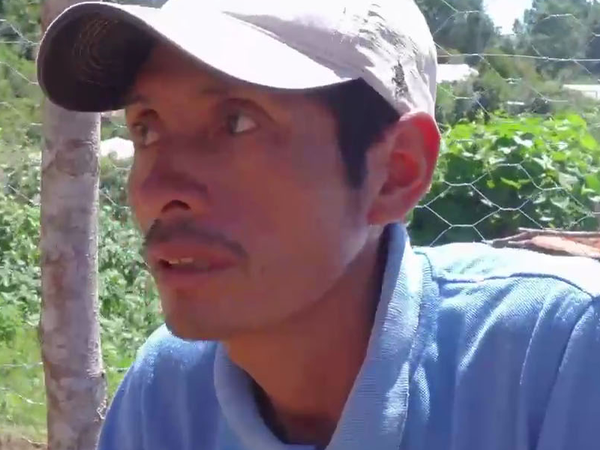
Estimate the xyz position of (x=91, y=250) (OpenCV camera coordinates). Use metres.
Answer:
(-0.36, 0.04, 2.15)

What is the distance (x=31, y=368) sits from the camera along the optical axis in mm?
5171

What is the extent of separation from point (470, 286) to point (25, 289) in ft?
16.3

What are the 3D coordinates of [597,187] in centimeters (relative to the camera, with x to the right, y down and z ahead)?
(83, -10, 347)

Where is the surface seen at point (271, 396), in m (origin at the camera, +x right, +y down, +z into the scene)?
(-0.03, 0.17, 1.27)

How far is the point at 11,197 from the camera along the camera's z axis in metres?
6.83

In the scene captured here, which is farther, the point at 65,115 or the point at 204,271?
the point at 65,115

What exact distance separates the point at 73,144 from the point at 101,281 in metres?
3.45

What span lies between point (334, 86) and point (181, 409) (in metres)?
0.42

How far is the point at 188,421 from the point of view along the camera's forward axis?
1.35 metres

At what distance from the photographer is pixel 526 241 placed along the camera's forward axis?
3.36 metres

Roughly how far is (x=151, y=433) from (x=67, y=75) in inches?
15.6

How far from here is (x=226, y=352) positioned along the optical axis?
1.28 metres

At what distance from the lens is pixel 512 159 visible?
3408mm

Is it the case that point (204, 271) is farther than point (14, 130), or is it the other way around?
point (14, 130)

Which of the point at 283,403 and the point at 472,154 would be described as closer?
the point at 283,403

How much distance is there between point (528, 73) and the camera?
3160 millimetres

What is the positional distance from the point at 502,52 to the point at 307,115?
2063 mm

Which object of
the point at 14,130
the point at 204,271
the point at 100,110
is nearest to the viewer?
the point at 204,271

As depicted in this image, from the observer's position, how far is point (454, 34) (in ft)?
10.3

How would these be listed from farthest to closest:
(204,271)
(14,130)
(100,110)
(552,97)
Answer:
1. (14,130)
2. (552,97)
3. (100,110)
4. (204,271)

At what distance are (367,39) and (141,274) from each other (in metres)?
4.37

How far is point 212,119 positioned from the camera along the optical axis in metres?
1.14
